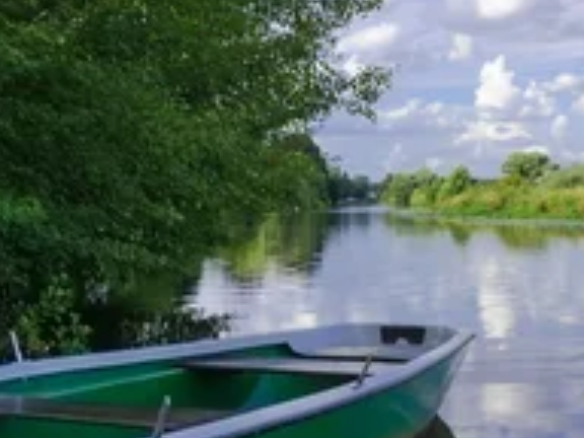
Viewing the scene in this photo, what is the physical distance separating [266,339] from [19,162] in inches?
99.6

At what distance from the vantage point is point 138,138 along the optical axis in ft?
33.3

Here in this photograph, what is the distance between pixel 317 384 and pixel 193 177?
2286mm

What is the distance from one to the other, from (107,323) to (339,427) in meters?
11.5

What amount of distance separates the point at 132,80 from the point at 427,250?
3196 centimetres

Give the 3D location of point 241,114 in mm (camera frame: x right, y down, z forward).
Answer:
(-579, -1245, 14927)

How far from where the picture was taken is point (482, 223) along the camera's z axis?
6712cm

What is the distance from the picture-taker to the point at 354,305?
23099 millimetres

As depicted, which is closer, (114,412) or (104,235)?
(114,412)

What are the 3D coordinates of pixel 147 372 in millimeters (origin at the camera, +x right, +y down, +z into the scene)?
(-1058, 1141, 9590)

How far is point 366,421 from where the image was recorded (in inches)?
335

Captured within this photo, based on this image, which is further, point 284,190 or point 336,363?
point 284,190

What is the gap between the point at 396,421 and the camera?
9.08 m

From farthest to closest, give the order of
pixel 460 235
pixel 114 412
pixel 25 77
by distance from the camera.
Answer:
pixel 460 235
pixel 25 77
pixel 114 412

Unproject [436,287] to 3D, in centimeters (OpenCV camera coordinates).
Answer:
(308, 146, 2646)

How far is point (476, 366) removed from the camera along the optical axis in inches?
592

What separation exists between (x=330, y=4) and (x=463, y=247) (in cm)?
2284

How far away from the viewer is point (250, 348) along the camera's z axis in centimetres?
1069

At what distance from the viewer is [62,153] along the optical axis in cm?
1004

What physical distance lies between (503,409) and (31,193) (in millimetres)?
5117

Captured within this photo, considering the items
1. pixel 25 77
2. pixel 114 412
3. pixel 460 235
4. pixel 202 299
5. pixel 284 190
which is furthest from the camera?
pixel 460 235

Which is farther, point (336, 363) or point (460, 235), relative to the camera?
point (460, 235)

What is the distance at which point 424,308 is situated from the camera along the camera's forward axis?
72.5ft
